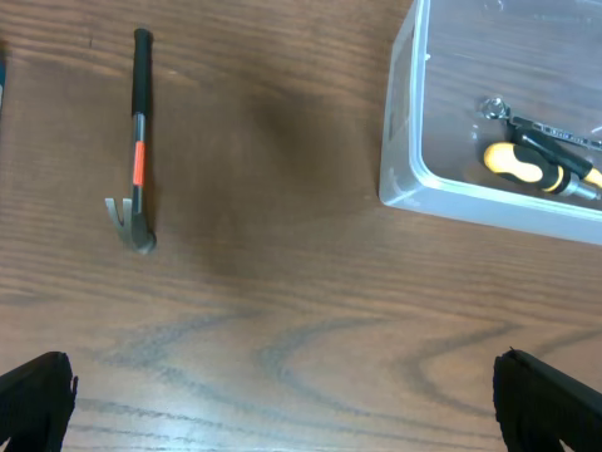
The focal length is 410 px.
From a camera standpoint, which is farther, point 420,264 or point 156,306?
point 420,264

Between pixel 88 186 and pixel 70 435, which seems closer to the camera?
pixel 70 435

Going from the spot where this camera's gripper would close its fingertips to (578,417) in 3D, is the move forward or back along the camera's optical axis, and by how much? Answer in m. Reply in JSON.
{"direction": "back", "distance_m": 0.026}

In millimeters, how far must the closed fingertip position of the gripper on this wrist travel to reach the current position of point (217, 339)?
223

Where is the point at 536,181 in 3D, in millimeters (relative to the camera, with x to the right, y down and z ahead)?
(202, -38, 349)

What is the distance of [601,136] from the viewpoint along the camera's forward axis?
15.63 inches

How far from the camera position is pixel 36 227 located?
298 mm

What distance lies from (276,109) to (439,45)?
6.78 inches

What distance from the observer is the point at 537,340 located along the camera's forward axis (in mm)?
346

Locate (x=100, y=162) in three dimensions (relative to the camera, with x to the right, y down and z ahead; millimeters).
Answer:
(-156, -49, 315)

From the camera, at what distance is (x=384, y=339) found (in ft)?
1.065

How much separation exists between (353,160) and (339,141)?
0.020 meters

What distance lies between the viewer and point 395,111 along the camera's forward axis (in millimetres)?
314

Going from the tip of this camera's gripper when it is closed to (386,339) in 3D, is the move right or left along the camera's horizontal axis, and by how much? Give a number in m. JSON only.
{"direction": "right", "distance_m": 0.070}

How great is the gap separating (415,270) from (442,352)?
6.9 centimetres

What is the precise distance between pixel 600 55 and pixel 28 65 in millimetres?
537

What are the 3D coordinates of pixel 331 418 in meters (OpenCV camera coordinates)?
(0.023, 0.145, 0.306)

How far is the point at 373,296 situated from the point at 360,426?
0.322 ft

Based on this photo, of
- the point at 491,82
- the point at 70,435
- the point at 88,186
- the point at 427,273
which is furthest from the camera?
the point at 491,82

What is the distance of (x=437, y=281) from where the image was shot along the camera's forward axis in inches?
13.45

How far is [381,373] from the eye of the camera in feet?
1.047

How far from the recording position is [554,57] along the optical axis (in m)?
0.407

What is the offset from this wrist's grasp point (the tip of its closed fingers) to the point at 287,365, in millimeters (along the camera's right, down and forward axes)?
(-8, 72, 213)

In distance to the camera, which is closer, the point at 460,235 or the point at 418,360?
the point at 418,360

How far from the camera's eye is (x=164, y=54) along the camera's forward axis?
34.2 centimetres

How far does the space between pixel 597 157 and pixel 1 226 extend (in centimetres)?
51.9

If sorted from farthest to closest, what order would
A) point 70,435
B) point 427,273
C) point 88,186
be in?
point 427,273 → point 88,186 → point 70,435
